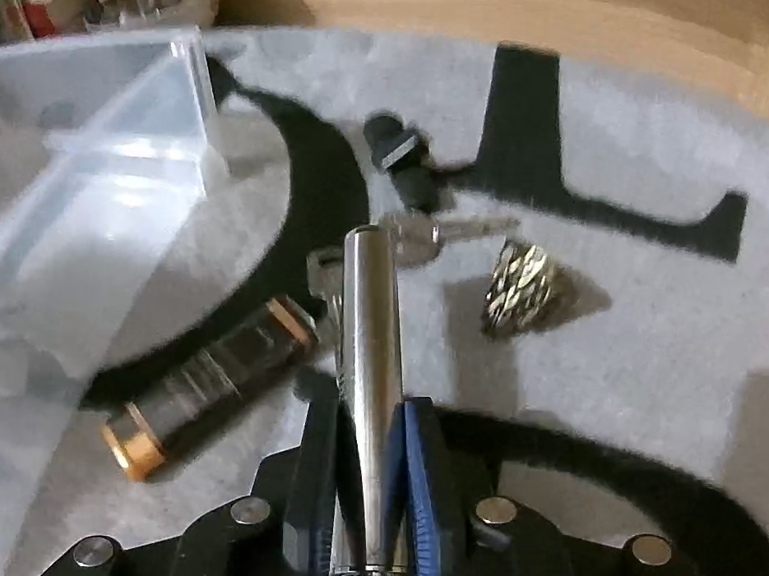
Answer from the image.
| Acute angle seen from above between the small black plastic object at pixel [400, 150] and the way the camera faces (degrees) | 23 |
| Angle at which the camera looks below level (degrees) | 53 |
